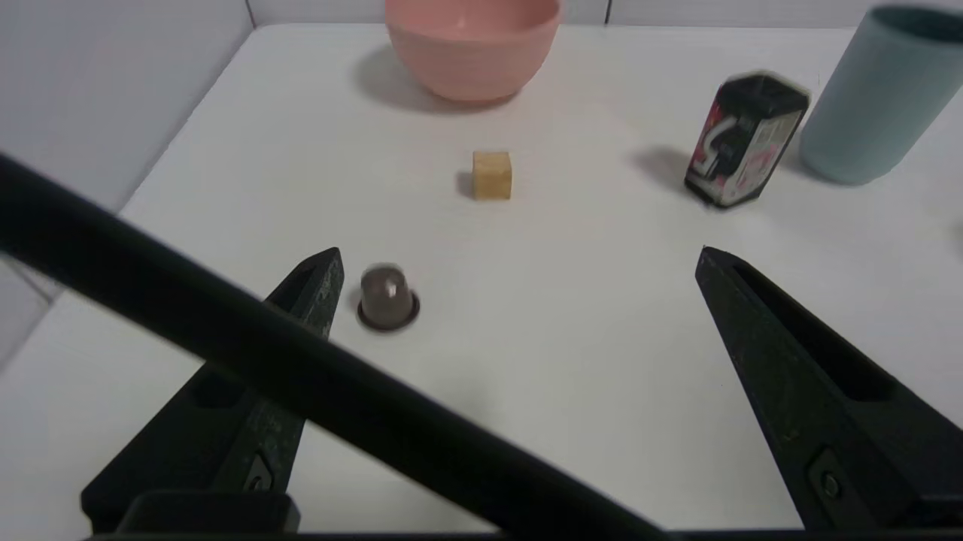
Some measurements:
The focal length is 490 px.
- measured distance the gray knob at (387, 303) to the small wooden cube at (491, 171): 12.2 centimeters
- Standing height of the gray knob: 2.8 centimeters
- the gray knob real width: 3.1 centimeters
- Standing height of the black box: 7.9 centimeters
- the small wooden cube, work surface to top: 2.6 centimeters
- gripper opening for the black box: 5.3 centimeters
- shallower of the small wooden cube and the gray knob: The gray knob
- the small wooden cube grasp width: 2.6 centimeters
